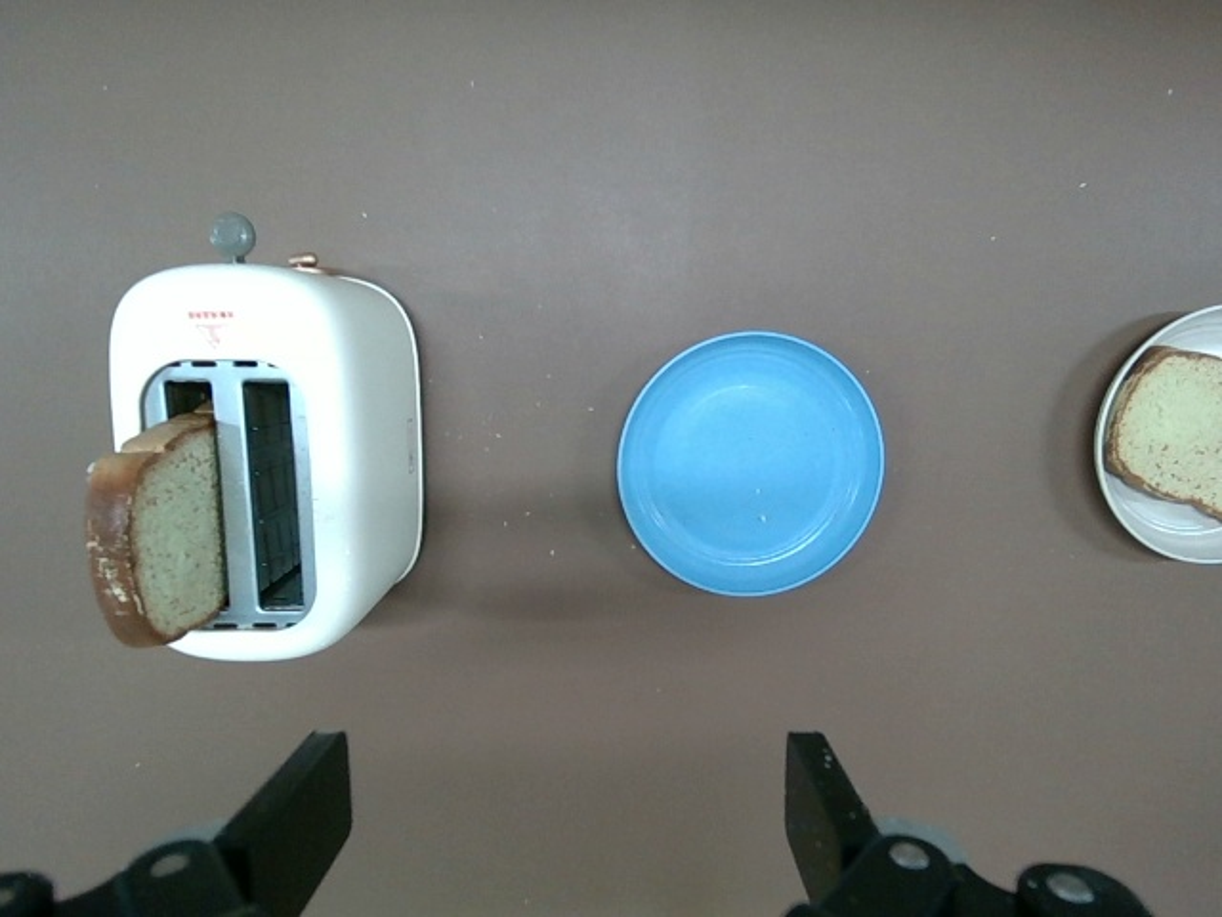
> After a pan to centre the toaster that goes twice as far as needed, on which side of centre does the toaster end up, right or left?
right
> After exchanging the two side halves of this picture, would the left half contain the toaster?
no
